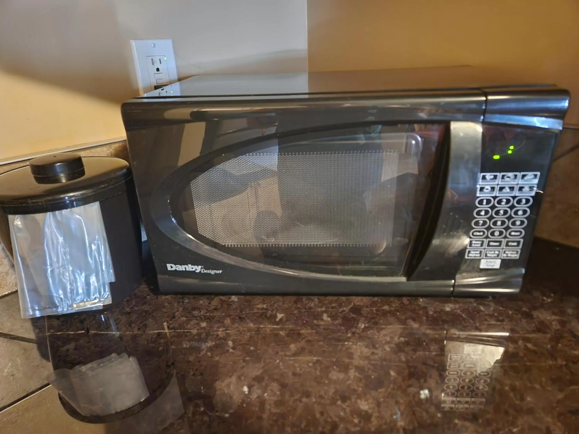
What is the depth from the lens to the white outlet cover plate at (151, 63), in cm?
80.9
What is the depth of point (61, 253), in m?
0.584
